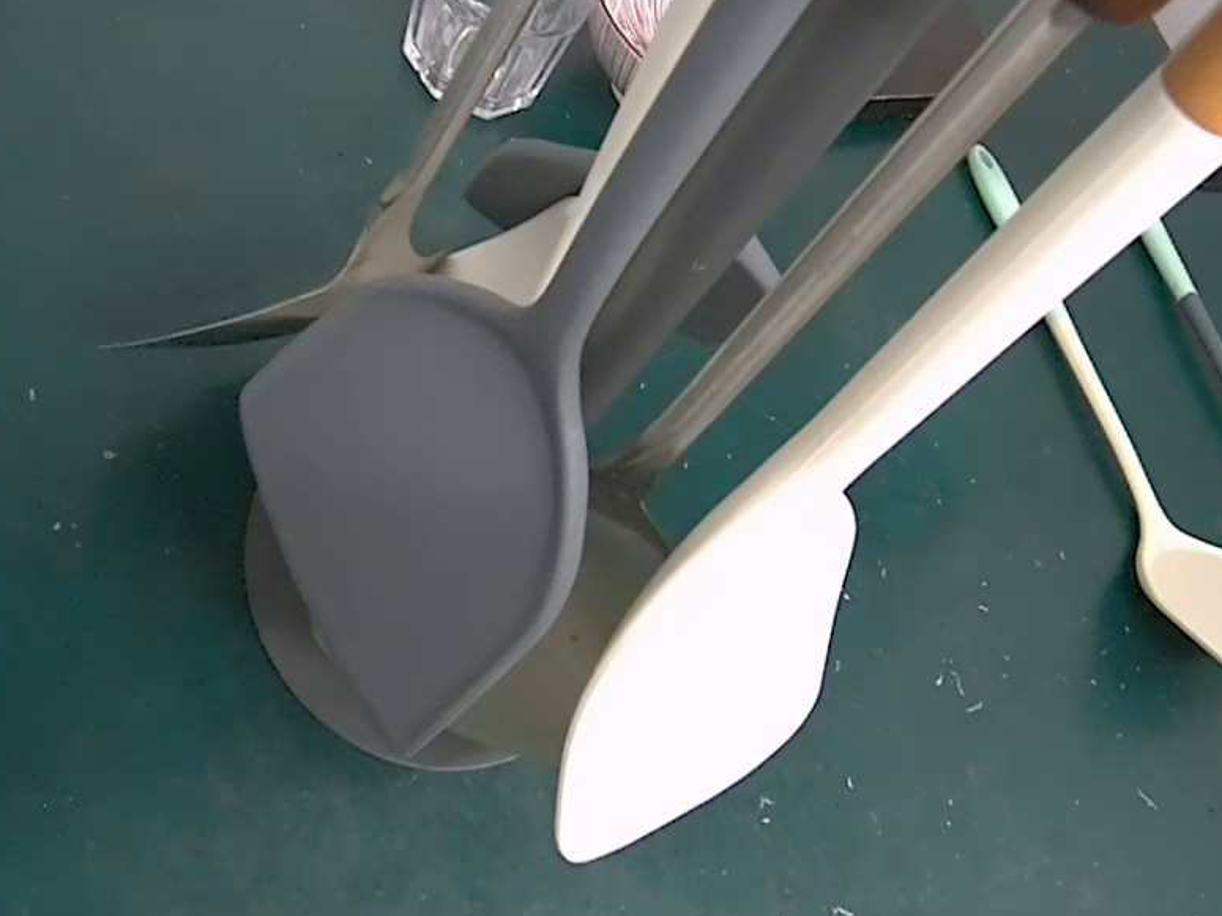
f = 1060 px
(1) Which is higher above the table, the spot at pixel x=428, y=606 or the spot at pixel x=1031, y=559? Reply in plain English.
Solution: The one that's higher is the spot at pixel x=428, y=606.
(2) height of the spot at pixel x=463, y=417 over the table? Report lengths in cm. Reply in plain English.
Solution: Measured up from the table, the spot at pixel x=463, y=417 is at 15.4 cm.
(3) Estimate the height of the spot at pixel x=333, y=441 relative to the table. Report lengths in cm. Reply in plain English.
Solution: Relative to the table, the height of the spot at pixel x=333, y=441 is 11.9 cm.
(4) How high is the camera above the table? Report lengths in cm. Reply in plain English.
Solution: The lens's height over the table is 34.7 cm.
